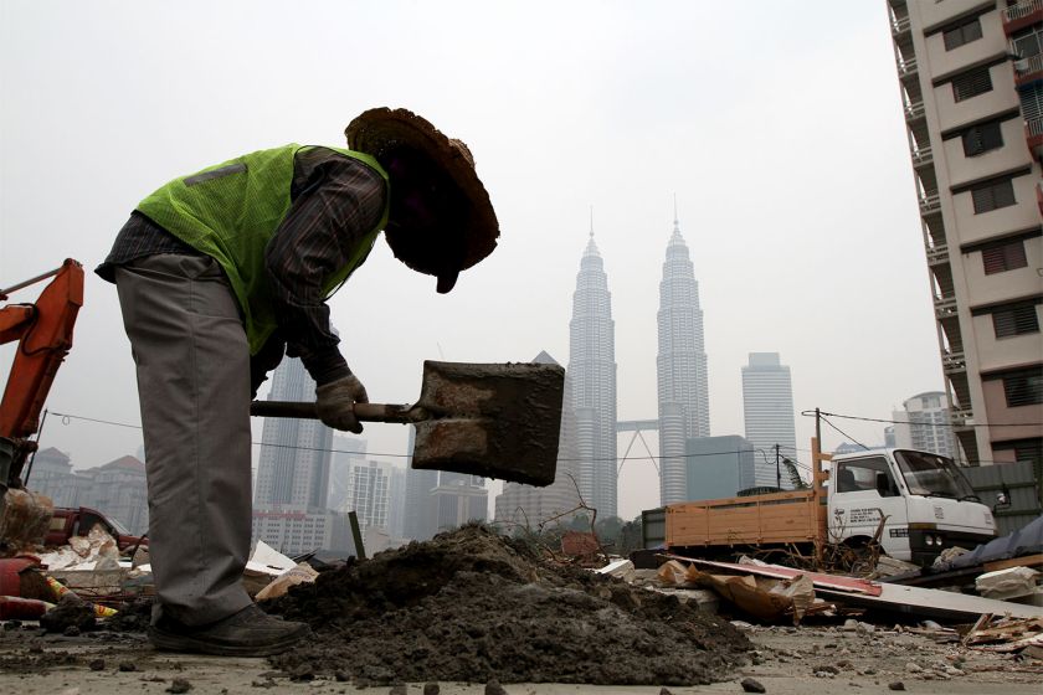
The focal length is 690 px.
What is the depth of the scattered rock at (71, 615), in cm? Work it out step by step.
Edges: (39, 620), (96, 614)
Actual size: about 22.8 cm
Apparent size = sqrt((96 - 39)^2 + (620 - 614)^2) = 57 px
Distance from the camera = focal length * actual size / apparent size = 690 * 22.8 / 57 = 276.0 cm
